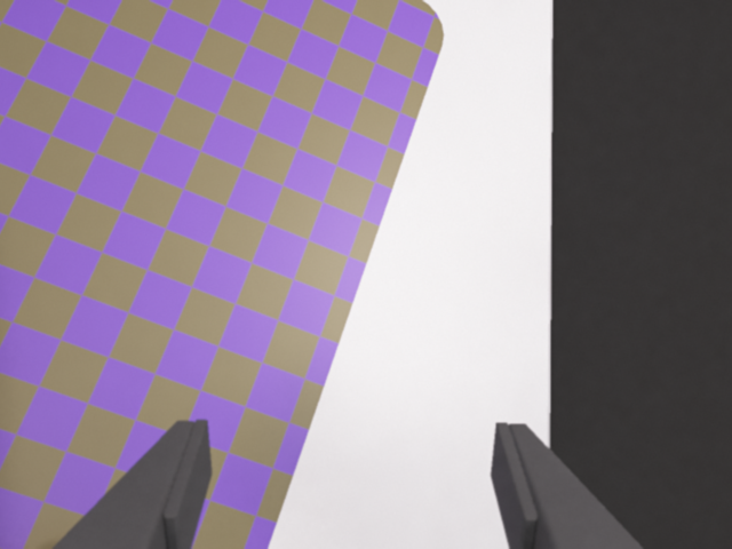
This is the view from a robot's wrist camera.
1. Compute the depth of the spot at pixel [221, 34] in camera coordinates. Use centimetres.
25.5 centimetres
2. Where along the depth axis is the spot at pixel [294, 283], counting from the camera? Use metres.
0.241 metres
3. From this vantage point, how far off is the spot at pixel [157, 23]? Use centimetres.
25.0 centimetres
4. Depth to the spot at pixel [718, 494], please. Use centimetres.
48.5 centimetres
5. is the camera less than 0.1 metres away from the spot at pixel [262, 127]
no
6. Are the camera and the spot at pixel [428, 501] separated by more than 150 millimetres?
yes
